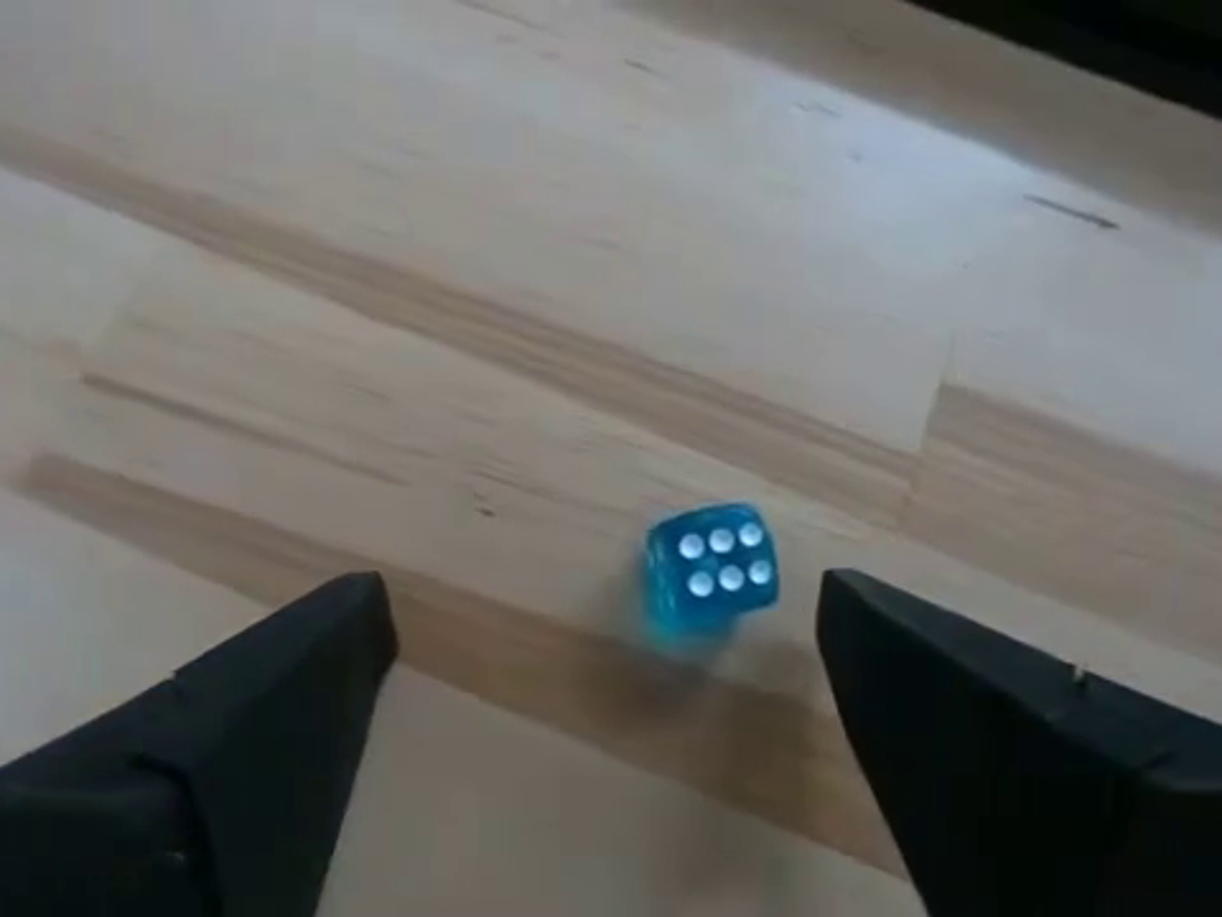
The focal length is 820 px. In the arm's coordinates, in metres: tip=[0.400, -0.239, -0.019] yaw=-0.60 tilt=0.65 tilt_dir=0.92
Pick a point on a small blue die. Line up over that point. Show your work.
Small blue die: at (709, 548)
Where the gripper would land: (615, 594)
Gap right in the image ≈ 0.009 m
Gap up in the image ≈ 0.003 m
Image right, in the arm's axes = (cos(yaw), sin(yaw)) = (cos(-0.60), sin(-0.60)) = (0.825, -0.565)
Image up, in the arm's axes = (-sin(yaw), cos(yaw)) = (0.565, 0.825)
Move = gap right × image right + gap up × image up = 0.009 × (0.825, -0.565) + 0.003 × (0.565, 0.825) = (0.009, -0.003) m
Target = tip + move = (0.400, -0.239) + (0.009, -0.003) = (0.409, -0.242) m
Distance to move = √(0.009² + (-0.003)²) = 0.009 m
Lined up to begin with (within 0.02 m)? 0.009 < 0.02, so yes
